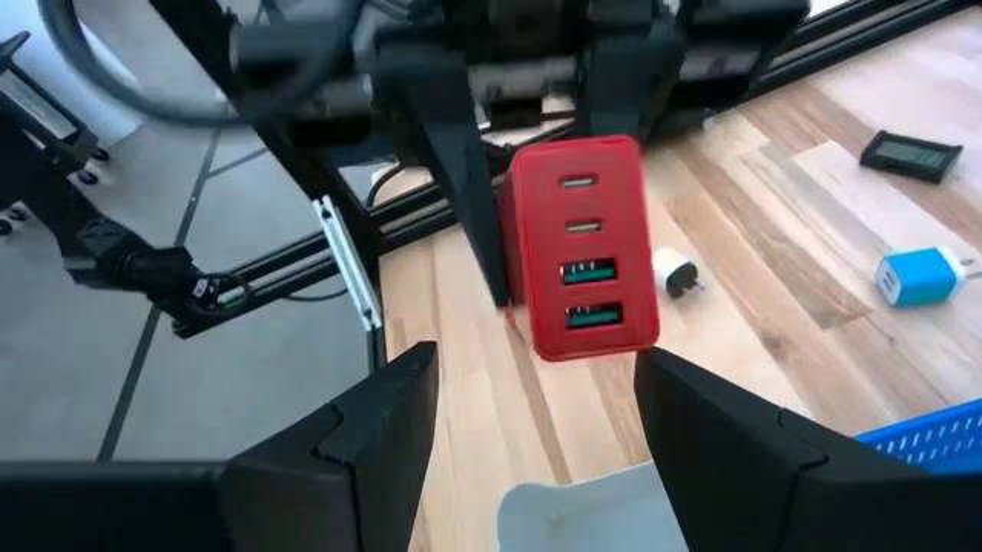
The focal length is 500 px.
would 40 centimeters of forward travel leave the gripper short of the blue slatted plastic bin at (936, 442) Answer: no
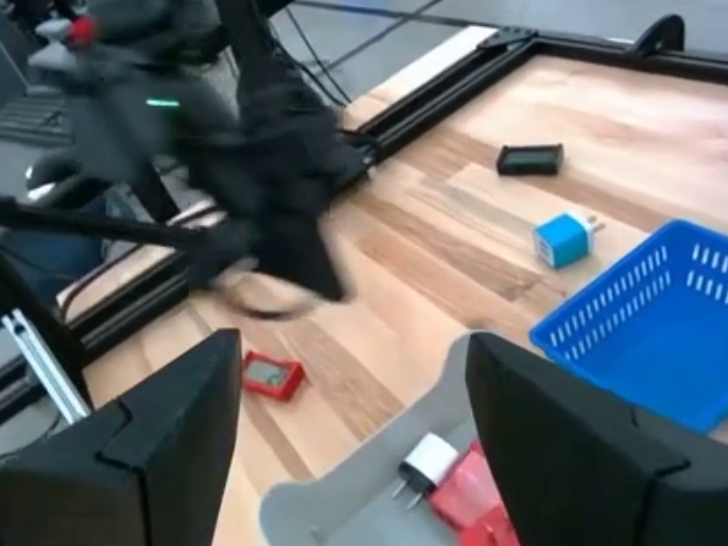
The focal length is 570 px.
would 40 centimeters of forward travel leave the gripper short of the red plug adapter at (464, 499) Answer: no
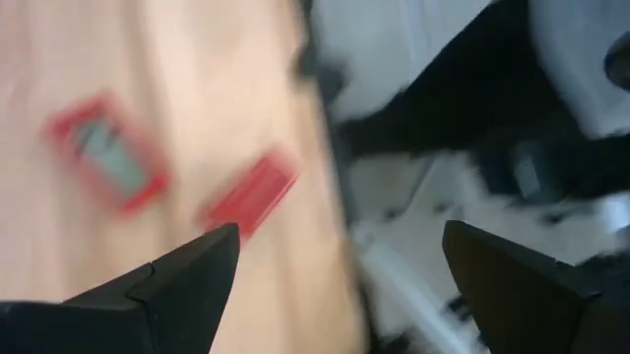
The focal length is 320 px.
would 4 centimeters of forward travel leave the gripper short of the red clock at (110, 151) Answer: yes
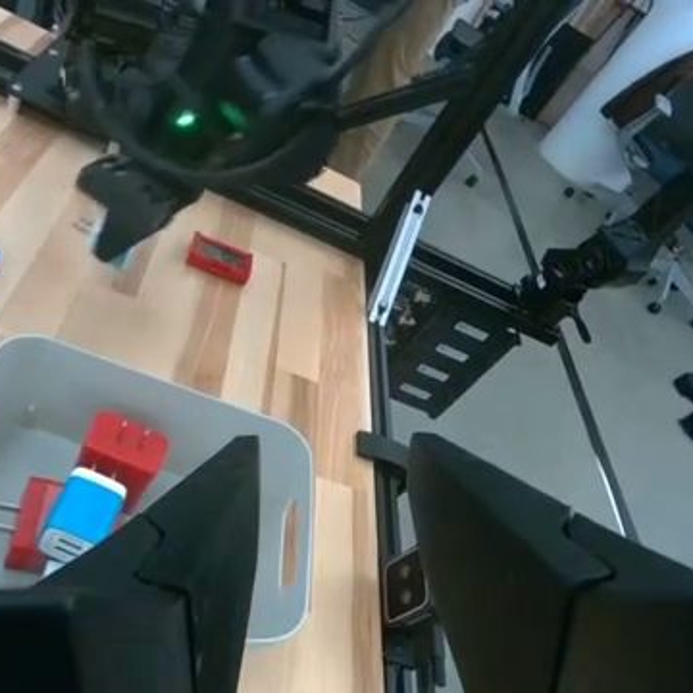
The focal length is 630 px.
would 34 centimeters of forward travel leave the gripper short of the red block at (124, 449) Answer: no
